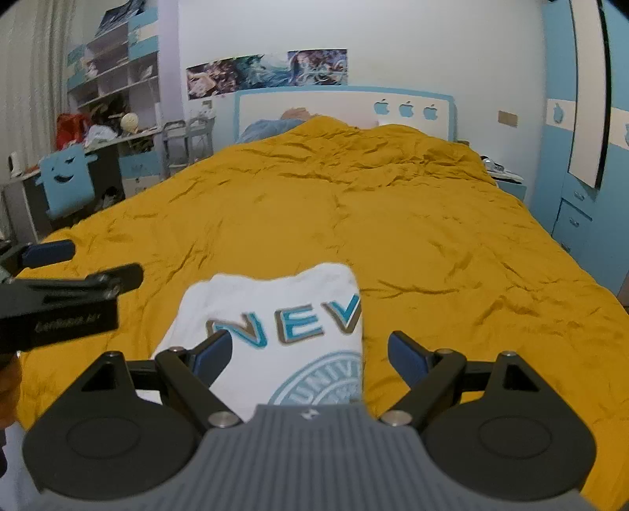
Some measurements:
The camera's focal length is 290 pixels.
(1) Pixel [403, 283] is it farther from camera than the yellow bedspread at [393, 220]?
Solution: no
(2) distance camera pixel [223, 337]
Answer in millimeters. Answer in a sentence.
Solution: In this image, the depth of pixel [223, 337] is roughly 125 millimeters.
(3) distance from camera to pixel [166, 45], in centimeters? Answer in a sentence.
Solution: The estimated depth of pixel [166, 45] from the camera is 154.1 centimeters.
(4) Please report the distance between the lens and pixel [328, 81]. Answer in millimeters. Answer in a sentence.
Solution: In camera coordinates, pixel [328, 81] has a depth of 1700 millimeters.
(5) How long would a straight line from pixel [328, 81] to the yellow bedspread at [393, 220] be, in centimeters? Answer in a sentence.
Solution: The 3D distance between pixel [328, 81] and the yellow bedspread at [393, 220] comes to 151.8 centimeters.
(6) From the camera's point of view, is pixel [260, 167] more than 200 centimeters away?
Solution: no
